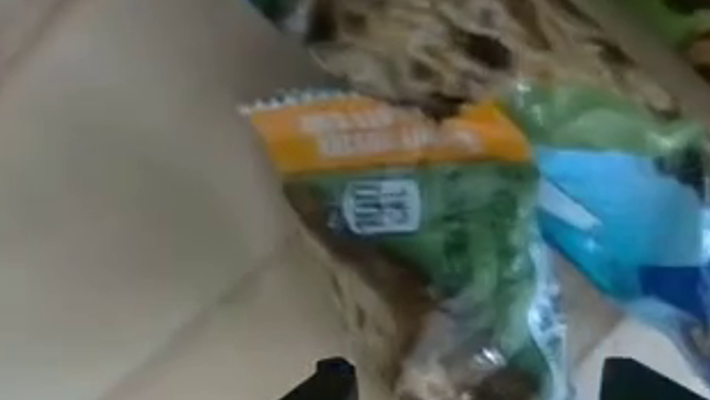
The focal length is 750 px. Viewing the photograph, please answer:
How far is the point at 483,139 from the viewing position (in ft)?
0.304

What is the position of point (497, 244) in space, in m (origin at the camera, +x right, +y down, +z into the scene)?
(0.020, 0.006, 0.102)

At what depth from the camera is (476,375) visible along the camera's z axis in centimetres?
11.2

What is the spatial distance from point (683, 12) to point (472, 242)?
0.139ft

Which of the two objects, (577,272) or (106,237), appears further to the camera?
(577,272)

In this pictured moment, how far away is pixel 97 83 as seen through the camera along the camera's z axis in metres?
0.105

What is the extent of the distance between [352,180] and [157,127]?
29mm

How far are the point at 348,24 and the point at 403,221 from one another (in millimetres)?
30

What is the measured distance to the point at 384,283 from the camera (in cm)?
10.7

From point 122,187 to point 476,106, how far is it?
0.169ft

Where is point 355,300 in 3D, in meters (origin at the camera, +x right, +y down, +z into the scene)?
(0.000, 0.015, 0.111)

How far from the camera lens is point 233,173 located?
11.3cm

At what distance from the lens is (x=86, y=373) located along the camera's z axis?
11.6 cm

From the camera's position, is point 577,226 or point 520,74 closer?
point 520,74

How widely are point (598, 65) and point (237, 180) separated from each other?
0.175ft

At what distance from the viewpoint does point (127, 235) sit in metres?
0.112

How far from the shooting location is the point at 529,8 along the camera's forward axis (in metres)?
0.091

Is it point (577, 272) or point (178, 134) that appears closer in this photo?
point (178, 134)

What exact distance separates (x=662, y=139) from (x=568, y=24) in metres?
0.020

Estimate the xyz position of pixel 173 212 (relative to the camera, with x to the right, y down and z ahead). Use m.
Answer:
(-0.026, 0.002, 0.112)

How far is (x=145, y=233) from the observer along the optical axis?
0.112m
